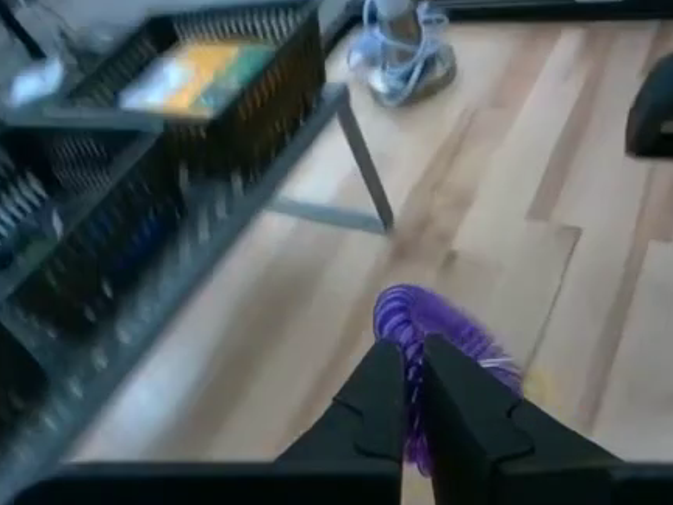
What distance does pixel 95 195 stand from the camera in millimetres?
232

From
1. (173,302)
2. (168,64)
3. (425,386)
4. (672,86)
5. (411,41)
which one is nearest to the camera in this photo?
(425,386)

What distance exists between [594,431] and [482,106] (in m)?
0.320

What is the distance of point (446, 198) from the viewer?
1.371 ft

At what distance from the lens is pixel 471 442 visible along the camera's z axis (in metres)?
0.065

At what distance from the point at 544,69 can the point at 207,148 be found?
0.369 meters

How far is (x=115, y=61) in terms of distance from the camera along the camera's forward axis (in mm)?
353

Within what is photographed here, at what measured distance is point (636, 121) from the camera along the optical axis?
210 millimetres

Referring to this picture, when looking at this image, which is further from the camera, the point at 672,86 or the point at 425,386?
the point at 672,86

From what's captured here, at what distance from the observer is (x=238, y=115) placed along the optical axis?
0.260 meters

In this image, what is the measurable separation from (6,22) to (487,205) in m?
3.594

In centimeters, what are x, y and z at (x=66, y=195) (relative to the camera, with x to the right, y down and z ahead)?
(-17.9, -3.8, 34.5)

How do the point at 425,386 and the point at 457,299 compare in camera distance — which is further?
the point at 457,299

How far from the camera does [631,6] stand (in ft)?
1.582

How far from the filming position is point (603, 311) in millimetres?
308

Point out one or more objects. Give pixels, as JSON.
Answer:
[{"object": "purple rubber bands", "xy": [412, 426]}]

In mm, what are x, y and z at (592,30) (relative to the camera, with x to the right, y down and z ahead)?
(259, -224, 497)

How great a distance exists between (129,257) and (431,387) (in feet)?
0.686
